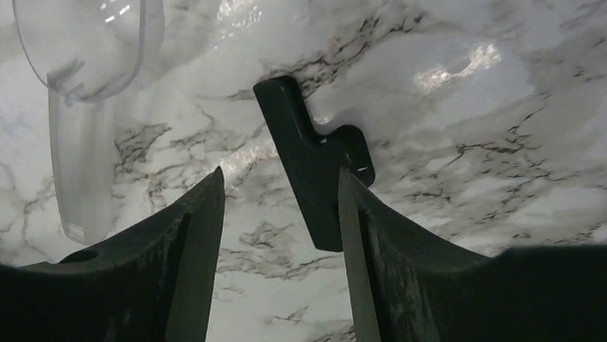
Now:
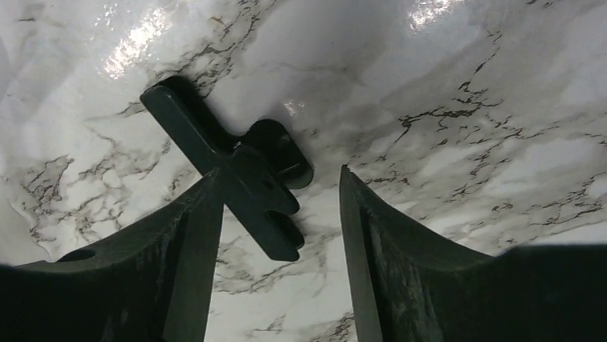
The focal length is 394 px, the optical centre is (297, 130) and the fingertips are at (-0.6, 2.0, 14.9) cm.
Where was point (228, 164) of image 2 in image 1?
[312, 157]
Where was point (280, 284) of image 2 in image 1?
[313, 275]
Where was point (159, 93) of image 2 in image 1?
[274, 85]
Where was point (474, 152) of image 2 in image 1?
[509, 184]
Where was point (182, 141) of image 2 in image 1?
[276, 130]
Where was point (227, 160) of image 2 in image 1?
[312, 152]
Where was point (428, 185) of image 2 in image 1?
[466, 206]
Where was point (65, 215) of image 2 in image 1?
[142, 176]
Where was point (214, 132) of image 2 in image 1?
[307, 127]
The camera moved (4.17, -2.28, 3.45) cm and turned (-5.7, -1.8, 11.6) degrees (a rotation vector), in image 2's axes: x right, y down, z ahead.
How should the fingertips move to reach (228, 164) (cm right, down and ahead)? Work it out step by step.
Same point in image 1: (312, 157)
Lens distortion: small
Corrected for the turn = (312, 157) rotated by (5.7, 1.8, -11.6) degrees = (325, 113)
Parallax in x = 325 - 228 = 97 px
Pixels from centre = 325 - 297 = 28 px
Depth = (focal length * move right - pixels from centre * move ahead) / parallax = (394 * 4.17 - 28 * 3.45) / 97 = (1642.98 - 96.6) / 97 = 1546.38 / 97 = 15.9 cm
Right of the camera = (x - centre x) * depth / focal length = (228 - 297) * 15.9 / 394 = -2.8 cm
Down from the camera = (y - centre y) * depth / focal length = (164 - 130) * 15.9 / 394 = 1.4 cm
Offset = (right, down, depth) - fingertips = (-2.8, 1.4, 15.9) - (-0.6, 2.0, 14.9) = (-2.2, -0.6, 1.0) cm
Between the fingers? maybe
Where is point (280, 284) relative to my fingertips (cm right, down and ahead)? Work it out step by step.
Same point in image 1: (313, 275)
Lens distortion: small
Corrected for the turn = (313, 275) rotated by (5.7, 1.8, -11.6) degrees = (349, 225)
Parallax in x = 349 - 280 = 69 px
Pixels from centre = 349 - 297 = 52 px
Depth = (focal length * move right - pixels from centre * move ahead) / parallax = (394 * 4.17 - 52 * 3.45) / 69 = (1642.98 - 179.4) / 69 = 1463.58 / 69 = 21.2 cm
Right of the camera = (x - centre x) * depth / focal length = (280 - 297) * 21.2 / 394 = -0.9 cm
Down from the camera = (y - centre y) * depth / focal length = (284 - 130) * 21.2 / 394 = 8.3 cm
Offset = (right, down, depth) - fingertips = (-0.9, 8.3, 21.2) - (-0.6, 2.0, 14.9) = (-0.3, 6.3, 6.3) cm
Between the fingers? no
